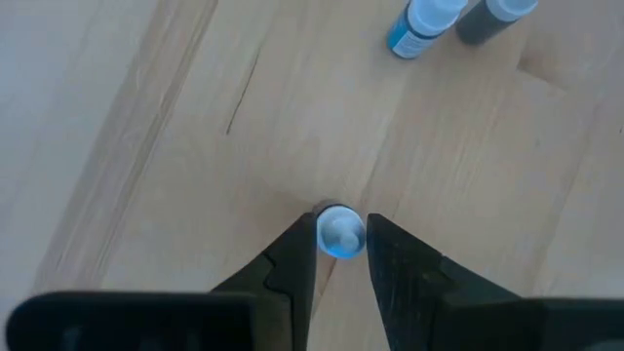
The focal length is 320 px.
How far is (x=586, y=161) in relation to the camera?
14.7 cm

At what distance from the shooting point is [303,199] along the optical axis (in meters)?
0.138

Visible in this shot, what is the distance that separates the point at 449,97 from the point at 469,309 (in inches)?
4.48

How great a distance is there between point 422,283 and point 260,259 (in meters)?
0.034

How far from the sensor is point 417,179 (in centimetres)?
14.1

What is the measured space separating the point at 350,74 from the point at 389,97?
0.020 meters

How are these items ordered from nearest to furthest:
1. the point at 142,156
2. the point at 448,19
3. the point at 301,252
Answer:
the point at 301,252 < the point at 448,19 < the point at 142,156

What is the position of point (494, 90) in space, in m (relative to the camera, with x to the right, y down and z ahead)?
(0.084, -0.040, 0.144)

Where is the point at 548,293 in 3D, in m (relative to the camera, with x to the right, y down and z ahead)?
(0.109, 0.054, 0.145)

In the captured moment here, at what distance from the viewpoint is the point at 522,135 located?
0.479ft

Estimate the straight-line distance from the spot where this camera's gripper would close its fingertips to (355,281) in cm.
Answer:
4.2

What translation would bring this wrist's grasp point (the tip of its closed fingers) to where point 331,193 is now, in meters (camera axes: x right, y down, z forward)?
(-0.002, -0.011, 0.030)

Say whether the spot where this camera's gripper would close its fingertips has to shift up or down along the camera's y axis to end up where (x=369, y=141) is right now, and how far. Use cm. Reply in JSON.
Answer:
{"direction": "up", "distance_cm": 3.4}

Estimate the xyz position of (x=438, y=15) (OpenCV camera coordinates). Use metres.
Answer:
(0.045, -0.057, 0.112)

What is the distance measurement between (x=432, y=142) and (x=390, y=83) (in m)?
0.032

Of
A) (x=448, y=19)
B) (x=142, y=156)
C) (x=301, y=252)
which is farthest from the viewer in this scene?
(x=142, y=156)

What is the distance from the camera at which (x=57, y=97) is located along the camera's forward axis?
5.12 inches

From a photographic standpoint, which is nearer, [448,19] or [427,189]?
[448,19]

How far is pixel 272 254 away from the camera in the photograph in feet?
0.235

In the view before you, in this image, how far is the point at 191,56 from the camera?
13.4cm

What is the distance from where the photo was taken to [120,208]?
132 mm

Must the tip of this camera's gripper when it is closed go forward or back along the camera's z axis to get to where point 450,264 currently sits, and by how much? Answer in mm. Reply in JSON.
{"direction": "back", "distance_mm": 41}

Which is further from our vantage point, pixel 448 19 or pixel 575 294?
pixel 575 294

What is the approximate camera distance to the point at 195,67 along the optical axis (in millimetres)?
134

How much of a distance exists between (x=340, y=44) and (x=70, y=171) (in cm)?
12.6

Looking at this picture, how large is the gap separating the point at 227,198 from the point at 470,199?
0.351ft

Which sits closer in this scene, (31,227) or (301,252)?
(301,252)
